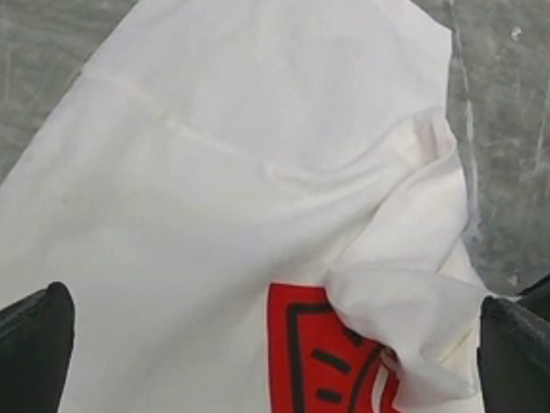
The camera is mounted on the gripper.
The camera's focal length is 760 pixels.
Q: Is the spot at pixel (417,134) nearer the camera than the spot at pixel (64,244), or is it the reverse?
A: The spot at pixel (64,244) sits closer.
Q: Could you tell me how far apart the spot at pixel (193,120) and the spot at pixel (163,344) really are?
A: Best guess: 12.8 cm.
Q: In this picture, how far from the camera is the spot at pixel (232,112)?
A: Close to 44.1 cm.
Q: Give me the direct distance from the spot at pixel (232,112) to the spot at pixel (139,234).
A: About 9.5 cm, straight-line.
